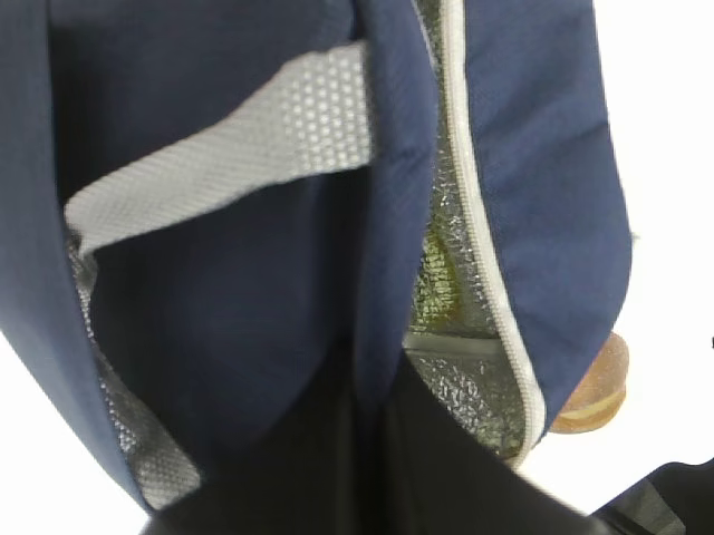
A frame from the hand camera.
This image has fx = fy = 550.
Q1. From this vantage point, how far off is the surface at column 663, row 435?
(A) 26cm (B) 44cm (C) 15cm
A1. B

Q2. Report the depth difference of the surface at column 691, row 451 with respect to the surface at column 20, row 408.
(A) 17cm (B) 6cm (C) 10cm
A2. A

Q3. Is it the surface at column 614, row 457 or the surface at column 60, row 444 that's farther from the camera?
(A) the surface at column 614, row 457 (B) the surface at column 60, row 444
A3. A

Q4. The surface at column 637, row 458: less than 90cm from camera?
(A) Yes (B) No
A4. A

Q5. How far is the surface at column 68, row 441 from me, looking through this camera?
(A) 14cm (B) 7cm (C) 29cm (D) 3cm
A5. C

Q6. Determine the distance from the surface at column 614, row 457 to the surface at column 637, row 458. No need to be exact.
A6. 2cm

